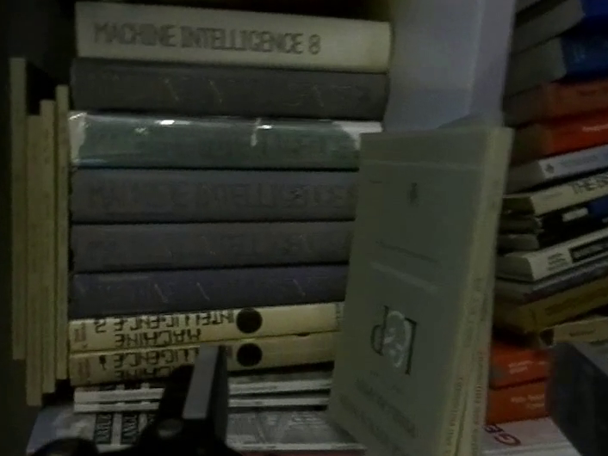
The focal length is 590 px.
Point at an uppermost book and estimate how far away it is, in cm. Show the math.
Pixel: (123, 30)
Edge pixels: (75, 28), (390, 47)
Apparent size = √((390 - 75)² + (47 - 28)²) = 316 px
Real size ≈ 25.1 cm
Depth = focal length · real size / apparent size = 590 · 25.1 / 316 = 46.9 cm
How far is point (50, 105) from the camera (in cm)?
44.4
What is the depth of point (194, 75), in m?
0.46
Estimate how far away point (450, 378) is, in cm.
35.8
